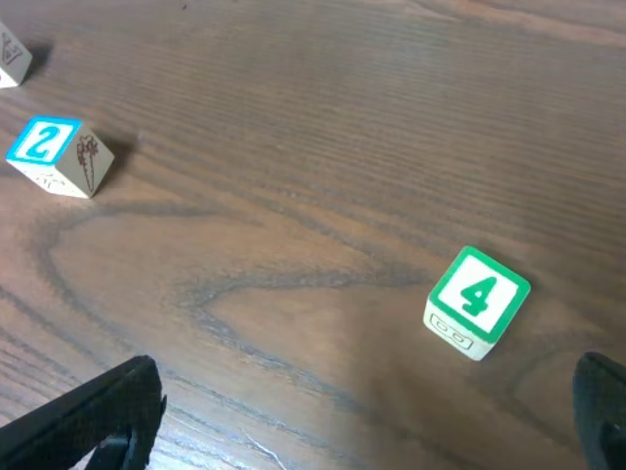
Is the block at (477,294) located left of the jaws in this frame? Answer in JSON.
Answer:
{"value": false}
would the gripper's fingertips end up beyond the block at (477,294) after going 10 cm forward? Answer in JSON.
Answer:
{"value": true}
